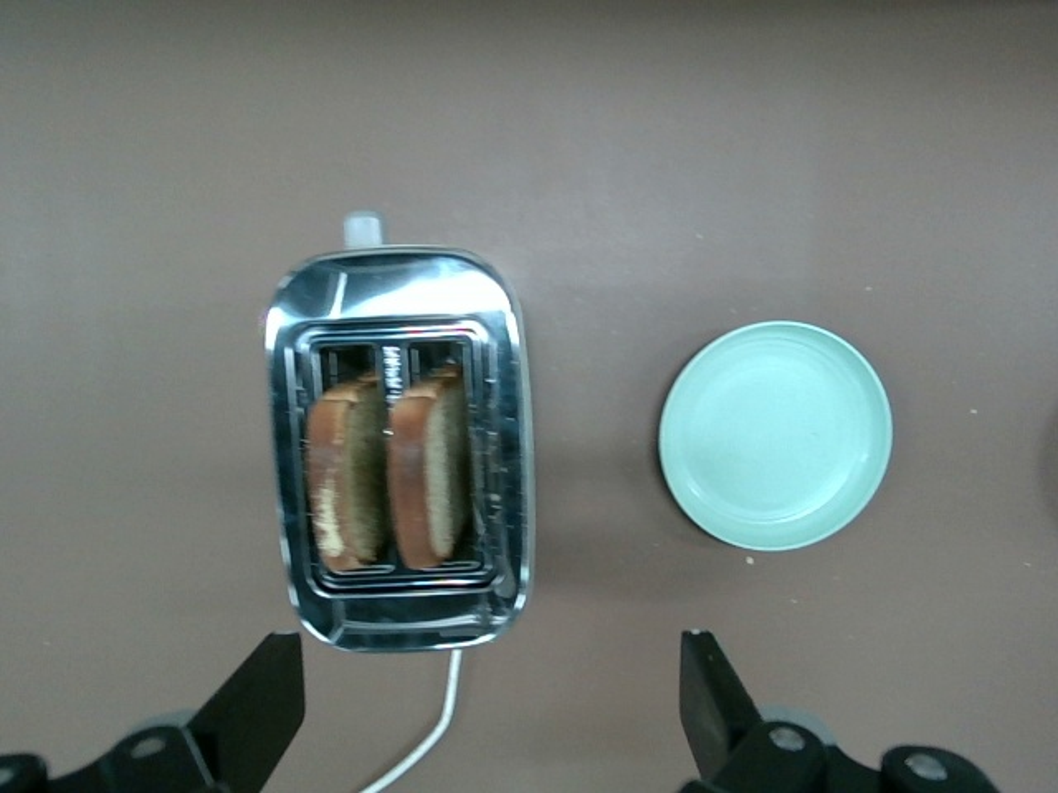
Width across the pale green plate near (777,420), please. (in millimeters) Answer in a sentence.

Measured across, the pale green plate near (777,420) comes to 199 millimeters.

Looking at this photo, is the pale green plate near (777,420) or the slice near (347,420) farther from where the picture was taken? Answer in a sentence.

Of the pale green plate near (777,420) and the slice near (347,420), the one sitting further away is the pale green plate.

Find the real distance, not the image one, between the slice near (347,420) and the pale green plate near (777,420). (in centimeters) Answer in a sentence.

The direct distance between the slice near (347,420) and the pale green plate near (777,420) works out to 37.6 centimeters.

